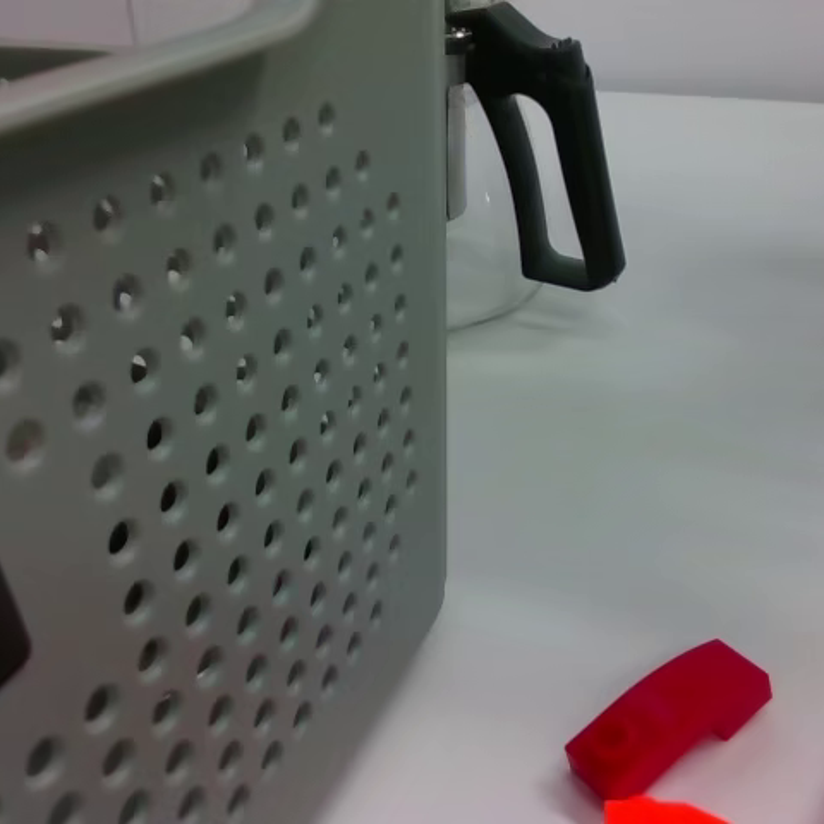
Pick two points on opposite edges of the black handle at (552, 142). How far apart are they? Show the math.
Real size ≈ 3.9 cm
Opposite edges: (504, 157), (599, 129)
Size in the image = √((599 - 504)² + (157 - 129)²) = 99 px
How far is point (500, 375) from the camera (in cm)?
39.5
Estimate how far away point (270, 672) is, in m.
0.18
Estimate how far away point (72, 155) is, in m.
0.12
